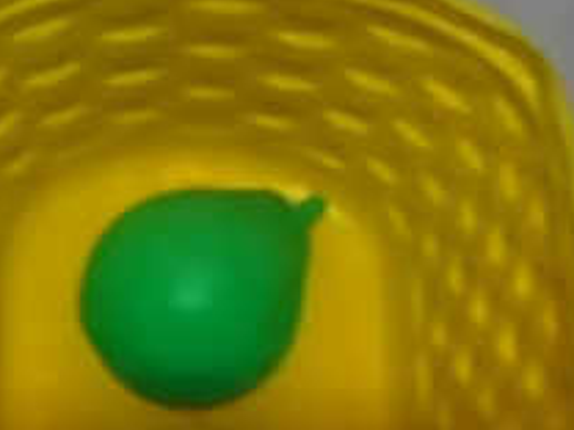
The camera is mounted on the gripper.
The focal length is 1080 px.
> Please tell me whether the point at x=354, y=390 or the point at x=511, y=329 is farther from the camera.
point at x=354, y=390
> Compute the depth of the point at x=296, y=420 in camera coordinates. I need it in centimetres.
33
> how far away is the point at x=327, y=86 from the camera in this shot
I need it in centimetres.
32
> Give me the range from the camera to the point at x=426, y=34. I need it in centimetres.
29
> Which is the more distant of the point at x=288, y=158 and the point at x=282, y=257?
point at x=288, y=158
